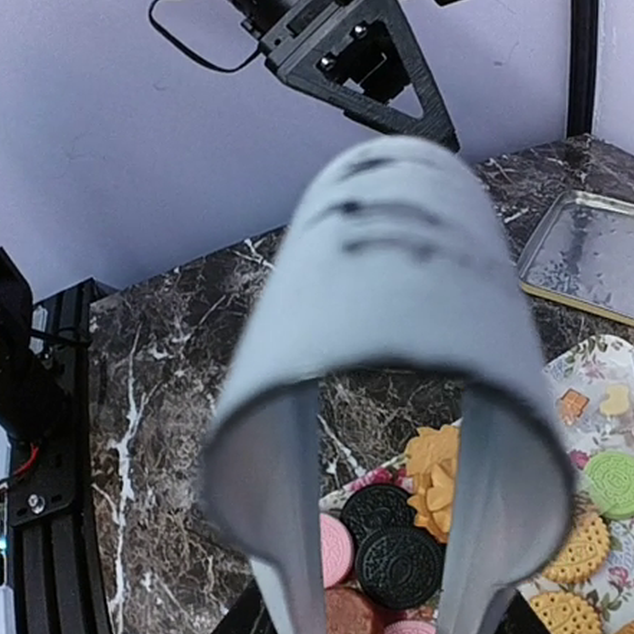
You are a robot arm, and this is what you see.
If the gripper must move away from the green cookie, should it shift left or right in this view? left
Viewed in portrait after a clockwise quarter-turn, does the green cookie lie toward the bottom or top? bottom
